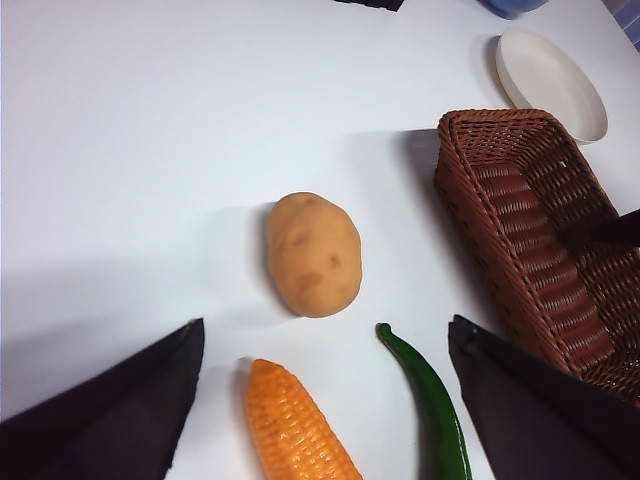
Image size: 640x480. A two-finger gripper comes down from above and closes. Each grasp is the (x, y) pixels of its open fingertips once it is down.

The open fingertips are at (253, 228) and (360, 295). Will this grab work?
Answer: Yes

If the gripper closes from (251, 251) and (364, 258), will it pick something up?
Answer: Yes

